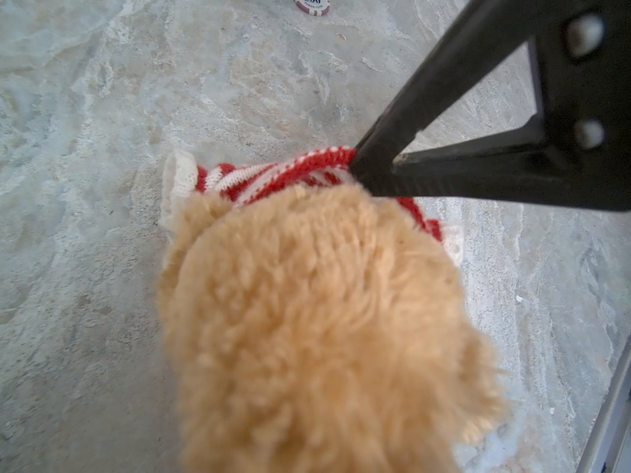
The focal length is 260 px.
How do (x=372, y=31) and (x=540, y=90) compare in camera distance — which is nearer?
(x=540, y=90)

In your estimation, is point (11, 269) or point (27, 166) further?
point (27, 166)

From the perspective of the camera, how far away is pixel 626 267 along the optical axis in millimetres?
280

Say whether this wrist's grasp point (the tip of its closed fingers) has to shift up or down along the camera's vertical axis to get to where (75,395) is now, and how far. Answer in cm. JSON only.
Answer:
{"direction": "down", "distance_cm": 2.4}

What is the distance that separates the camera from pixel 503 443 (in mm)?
181

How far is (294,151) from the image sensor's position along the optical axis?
0.755 feet

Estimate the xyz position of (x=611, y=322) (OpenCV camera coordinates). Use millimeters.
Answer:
(288, 78, 247)

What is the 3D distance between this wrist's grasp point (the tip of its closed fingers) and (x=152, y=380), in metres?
0.113

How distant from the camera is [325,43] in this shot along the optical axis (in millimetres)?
290

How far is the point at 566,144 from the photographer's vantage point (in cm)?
7.1

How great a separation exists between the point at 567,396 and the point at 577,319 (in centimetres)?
7.0

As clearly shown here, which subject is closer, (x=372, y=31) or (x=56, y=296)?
(x=56, y=296)

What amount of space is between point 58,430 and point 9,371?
4.0 cm

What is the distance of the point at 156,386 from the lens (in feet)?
0.488

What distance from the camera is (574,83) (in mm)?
62

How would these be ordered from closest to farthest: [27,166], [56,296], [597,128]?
[597,128] < [56,296] < [27,166]

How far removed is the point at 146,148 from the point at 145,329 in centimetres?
12.2

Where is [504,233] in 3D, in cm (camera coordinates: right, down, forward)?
(18.6, -0.2, 25.5)

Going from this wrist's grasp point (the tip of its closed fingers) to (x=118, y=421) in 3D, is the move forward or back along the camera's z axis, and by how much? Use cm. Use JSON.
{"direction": "forward", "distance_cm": 4.9}

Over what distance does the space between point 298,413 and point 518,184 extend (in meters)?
0.085

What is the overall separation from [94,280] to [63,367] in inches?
1.82

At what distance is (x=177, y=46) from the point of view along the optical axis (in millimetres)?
242

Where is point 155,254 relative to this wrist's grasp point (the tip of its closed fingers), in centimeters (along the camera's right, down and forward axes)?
(-10.5, -4.5, 8.4)

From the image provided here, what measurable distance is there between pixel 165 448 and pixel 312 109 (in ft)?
0.845

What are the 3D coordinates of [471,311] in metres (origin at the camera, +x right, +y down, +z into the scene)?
(0.131, 0.059, 0.215)

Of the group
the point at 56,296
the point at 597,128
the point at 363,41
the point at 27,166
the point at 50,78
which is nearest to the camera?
the point at 597,128

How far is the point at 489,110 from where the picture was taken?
1.047 feet
